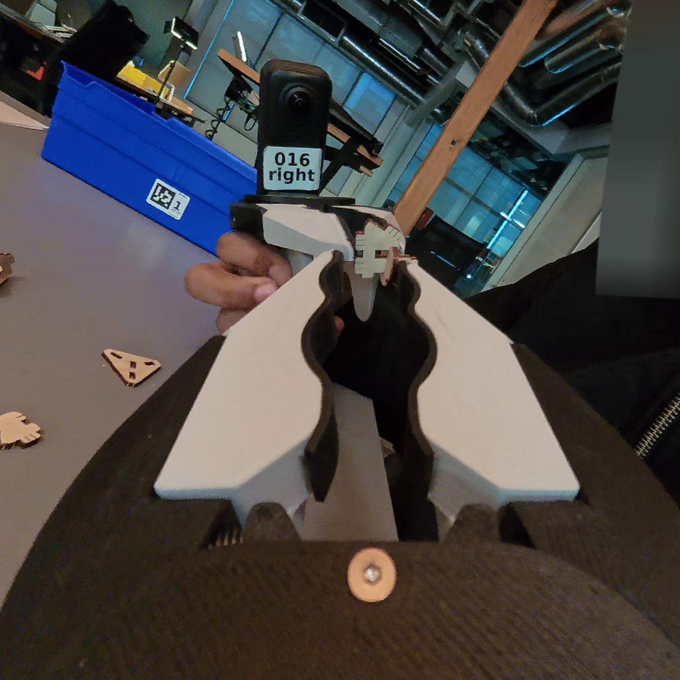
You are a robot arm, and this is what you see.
### What's the camera's distance to the point at (231, 193), in inches?
18.1 inches

### What's the camera's distance to the point at (388, 521), in inches?
9.7 inches

### What's the camera's distance to the blue bin at (130, 139), in inches?
17.4 inches

### What's the camera's distance to the black zip jacket at (675, 385), in inches?
7.7 inches

